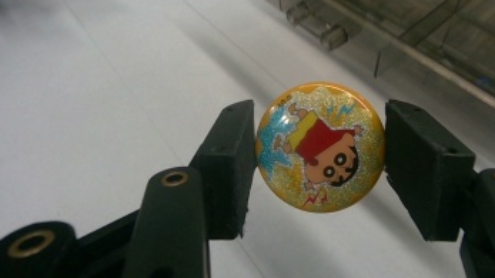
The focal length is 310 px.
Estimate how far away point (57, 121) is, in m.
0.231
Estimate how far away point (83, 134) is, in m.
0.223
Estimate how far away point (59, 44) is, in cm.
28.3
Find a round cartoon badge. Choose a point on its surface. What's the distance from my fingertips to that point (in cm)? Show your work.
Where the fingertips would meet: at (316, 124), depth ≈ 11.2 cm
Round cartoon badge: at (320, 133), depth ≈ 8.6 cm
Forward = object depth − fingertip depth = 8.6 − 11.2 = -2.6 cm
Right of the fingertips ≈ -0.1 cm
Down from the fingertips ≈ 0.1 cm
Straight-line distance = √(forward² + right² + down²) = √((-2.6)² + (-0.1)² + 0.1²) = 2.6 cm
